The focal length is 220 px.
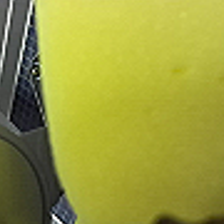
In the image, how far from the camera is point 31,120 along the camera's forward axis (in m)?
1.201

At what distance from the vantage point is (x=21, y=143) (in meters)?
0.169

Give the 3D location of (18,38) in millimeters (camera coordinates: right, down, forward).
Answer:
(-466, -367, 1058)

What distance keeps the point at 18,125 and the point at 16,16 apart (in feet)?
1.951

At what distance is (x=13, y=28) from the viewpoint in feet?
3.291

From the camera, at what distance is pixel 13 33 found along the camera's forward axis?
1017 mm

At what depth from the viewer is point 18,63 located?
1134 mm

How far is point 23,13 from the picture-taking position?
1017 mm

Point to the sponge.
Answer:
[172,110]

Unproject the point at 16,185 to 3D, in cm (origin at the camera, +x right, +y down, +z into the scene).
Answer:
(-7.1, 5.4, 15.5)

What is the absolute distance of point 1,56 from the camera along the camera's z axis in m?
1.011

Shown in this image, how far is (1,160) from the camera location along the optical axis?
148 millimetres
